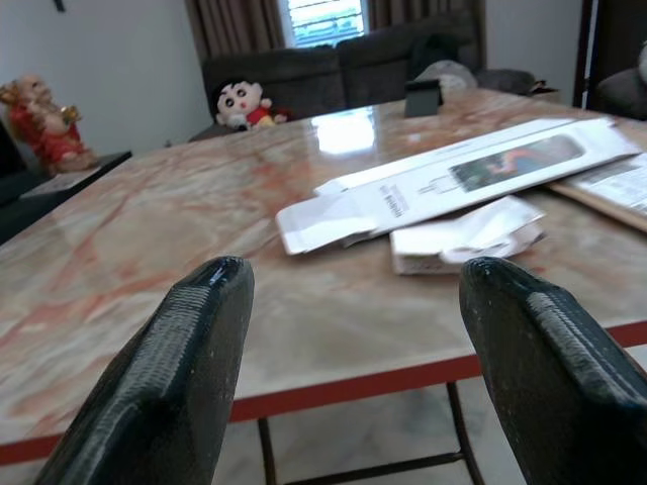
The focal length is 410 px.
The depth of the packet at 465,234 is 0.307 meters.
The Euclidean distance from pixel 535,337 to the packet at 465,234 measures 0.249 meters.
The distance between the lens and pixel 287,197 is 0.486 meters.
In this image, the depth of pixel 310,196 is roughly 0.474 meters.
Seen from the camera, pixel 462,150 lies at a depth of 0.404 meters.
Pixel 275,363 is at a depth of 0.240 meters.
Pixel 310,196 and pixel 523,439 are 0.413 meters apart.
